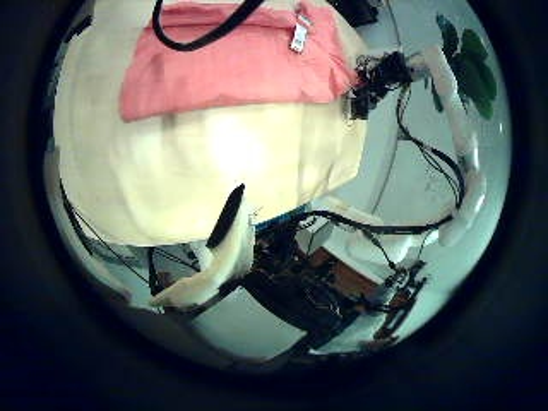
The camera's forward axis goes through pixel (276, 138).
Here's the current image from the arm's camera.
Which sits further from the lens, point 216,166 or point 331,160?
point 331,160
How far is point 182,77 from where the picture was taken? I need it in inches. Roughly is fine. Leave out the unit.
6
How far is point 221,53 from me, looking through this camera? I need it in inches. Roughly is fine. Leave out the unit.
7
